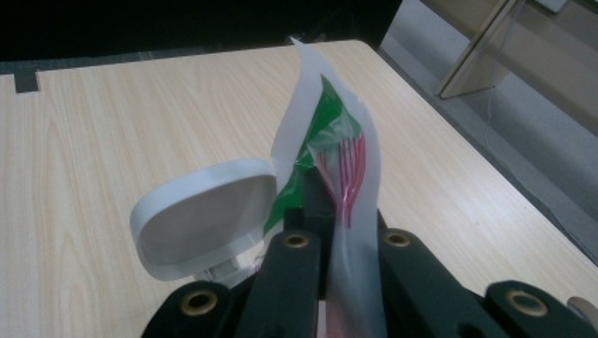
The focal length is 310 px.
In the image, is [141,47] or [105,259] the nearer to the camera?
[105,259]

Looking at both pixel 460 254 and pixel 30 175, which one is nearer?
pixel 30 175

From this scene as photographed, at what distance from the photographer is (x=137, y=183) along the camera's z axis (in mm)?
314

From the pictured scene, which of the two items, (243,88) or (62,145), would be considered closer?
(62,145)

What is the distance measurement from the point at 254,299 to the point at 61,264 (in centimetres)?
28.3

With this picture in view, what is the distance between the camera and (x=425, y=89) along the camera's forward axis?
170.7 centimetres

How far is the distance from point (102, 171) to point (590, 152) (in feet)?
7.49

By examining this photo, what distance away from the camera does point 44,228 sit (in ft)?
0.88

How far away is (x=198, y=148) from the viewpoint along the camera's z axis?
0.36 metres

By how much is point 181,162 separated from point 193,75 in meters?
0.15

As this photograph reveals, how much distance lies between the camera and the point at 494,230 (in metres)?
0.38

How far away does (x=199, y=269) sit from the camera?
0.17 metres

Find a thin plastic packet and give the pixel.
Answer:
(332,169)

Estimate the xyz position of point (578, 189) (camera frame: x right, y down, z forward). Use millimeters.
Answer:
(1362, 100, 1478)

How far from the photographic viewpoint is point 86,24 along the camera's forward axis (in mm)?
760

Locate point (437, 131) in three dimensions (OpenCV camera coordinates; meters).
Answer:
(0.218, -0.058, 0.477)

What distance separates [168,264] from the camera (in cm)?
15.9

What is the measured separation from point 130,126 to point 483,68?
69.63 inches
